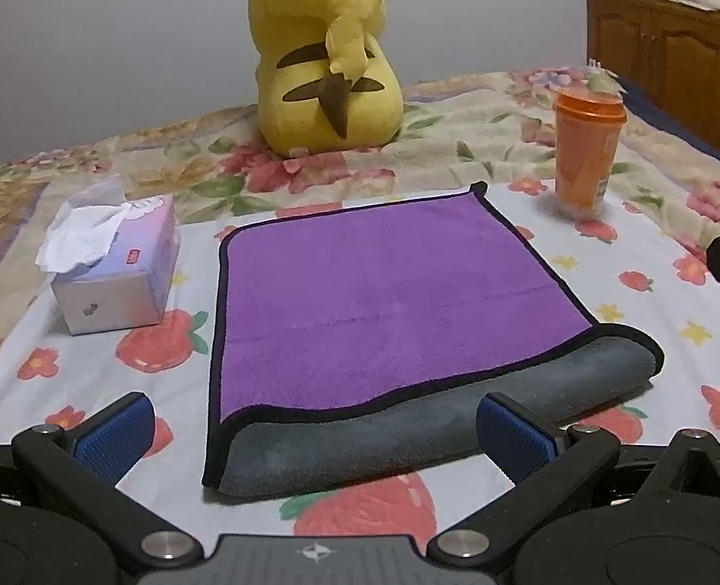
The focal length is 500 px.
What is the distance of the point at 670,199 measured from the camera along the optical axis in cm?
57.7

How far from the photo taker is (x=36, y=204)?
25.72 inches

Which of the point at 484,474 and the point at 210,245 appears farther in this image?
the point at 210,245

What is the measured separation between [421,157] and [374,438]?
51.3cm

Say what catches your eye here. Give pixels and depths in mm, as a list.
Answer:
- purple towel (382, 300): 404 mm

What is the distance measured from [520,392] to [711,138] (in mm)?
1485

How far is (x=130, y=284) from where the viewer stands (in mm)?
371

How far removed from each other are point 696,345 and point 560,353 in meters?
0.134

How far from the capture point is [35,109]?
1.433 m

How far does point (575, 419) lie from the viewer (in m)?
0.294

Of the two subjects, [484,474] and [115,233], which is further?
[115,233]

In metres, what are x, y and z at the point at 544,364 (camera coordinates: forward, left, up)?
(0.321, -0.126, -0.048)

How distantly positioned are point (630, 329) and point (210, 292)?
0.346 m

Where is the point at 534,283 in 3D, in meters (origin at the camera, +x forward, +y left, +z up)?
(0.415, -0.151, 0.007)

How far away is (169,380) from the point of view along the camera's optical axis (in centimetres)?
34.1

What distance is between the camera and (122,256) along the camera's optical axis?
1.245 ft

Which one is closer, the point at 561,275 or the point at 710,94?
the point at 561,275

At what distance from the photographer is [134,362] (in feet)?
1.171
